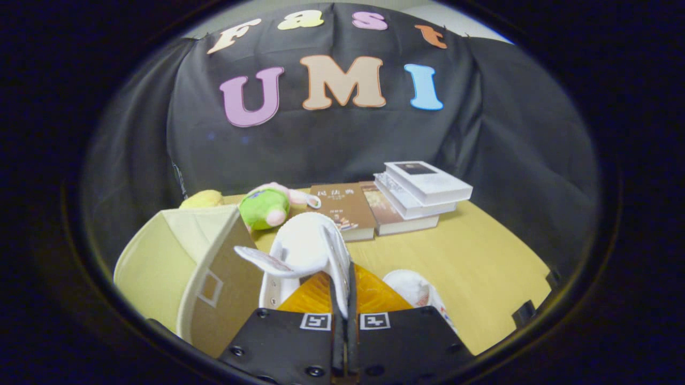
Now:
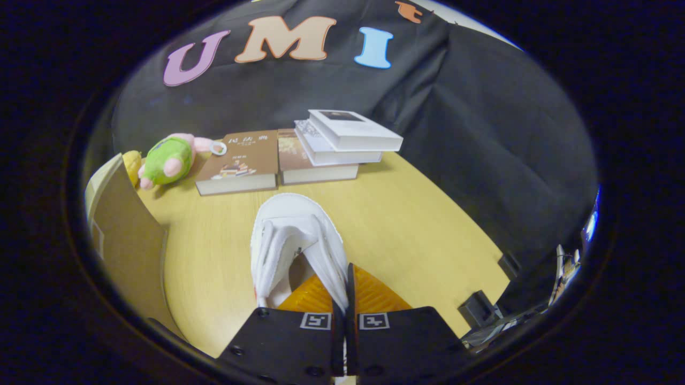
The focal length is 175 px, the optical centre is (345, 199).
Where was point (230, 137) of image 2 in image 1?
[317, 189]
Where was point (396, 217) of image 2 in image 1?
[472, 257]
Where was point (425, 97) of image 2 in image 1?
[478, 132]
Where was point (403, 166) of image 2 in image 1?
[472, 209]
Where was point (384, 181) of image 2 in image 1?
[459, 226]
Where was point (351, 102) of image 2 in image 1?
[416, 149]
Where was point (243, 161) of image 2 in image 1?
[343, 216]
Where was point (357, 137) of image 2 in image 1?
[439, 193]
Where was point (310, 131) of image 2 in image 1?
[393, 186]
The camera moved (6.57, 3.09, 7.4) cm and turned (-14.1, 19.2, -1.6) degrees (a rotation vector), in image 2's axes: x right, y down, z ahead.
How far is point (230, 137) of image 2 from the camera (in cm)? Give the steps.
In image 1: (317, 189)
Lens distortion: too large to triangulate
Depth by eye ≈ 40.2 cm
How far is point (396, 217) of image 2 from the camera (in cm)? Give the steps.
In image 1: (472, 257)
Lens distortion: too large to triangulate
Depth by eye ≈ 32.9 cm
